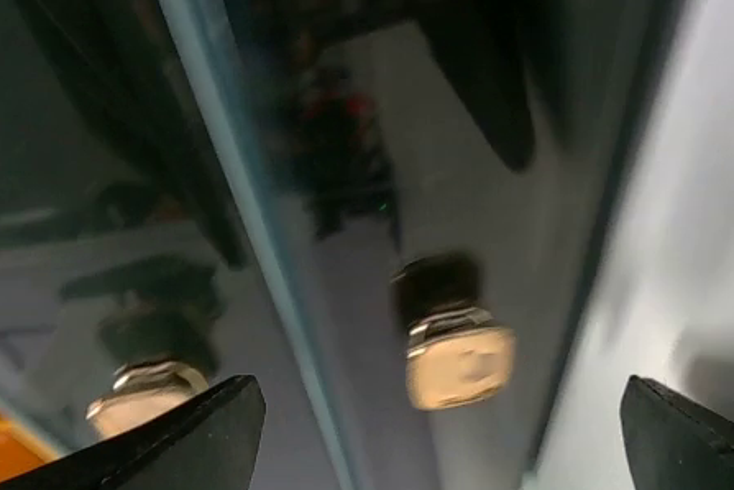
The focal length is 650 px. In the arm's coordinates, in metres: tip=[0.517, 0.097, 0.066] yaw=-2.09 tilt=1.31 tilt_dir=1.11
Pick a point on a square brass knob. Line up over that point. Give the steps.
Square brass knob: pixel (460, 360)
Spot straight below the gripper: (670, 335)
Gap right in the picture: about -0.015 m
Gap up in the picture: about -0.014 m
Picture right, in the arm's axes = (cos(yaw), sin(yaw)) = (cos(-2.09), sin(-2.09)) = (-0.496, -0.868)
Picture up, in the arm's axes = (-sin(yaw), cos(yaw)) = (0.868, -0.496)
Move = gap right * picture right + gap up * picture up = -0.015 * (-0.496, -0.868) + (-0.014) * (0.868, -0.496) = (-0.005, 0.020) m
Goal = tip + move = (0.517, 0.097) + (-0.005, 0.020) = (0.512, 0.117) m
Length of the move = sqrt((-0.005)^2 + 0.020^2) = 0.021 m
Lined up before the move (within 0.02 m)? 0.021 >= 0.02, so no
